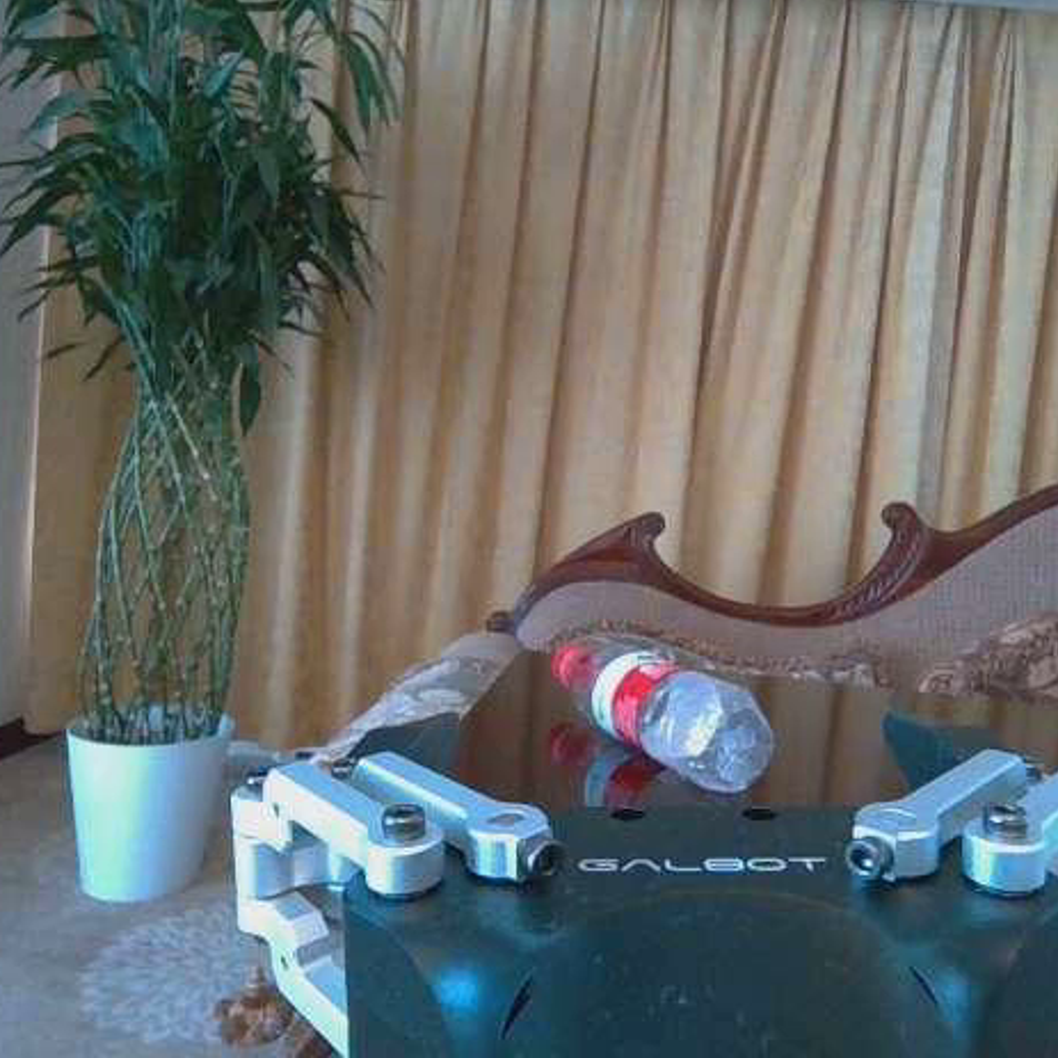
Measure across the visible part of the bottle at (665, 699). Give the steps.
Physical span ≈ 5.9 cm
Endpoints: (638, 748), (684, 667)
Span in pixels = √((684 - 638)² + (748 - 667)²) = 93 px
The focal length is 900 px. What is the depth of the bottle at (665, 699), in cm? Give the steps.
Distance = focal length · physical span / span in pixels = 900 · 5.9 / 93 = 57.1 cm
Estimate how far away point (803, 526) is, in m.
2.547
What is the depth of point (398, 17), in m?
2.496
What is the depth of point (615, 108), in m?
2.509
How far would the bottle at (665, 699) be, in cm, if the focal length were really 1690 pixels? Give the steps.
Distance = focal length · physical span / span in pixels = 1690 · 5.9 / 93 = 107.2 cm
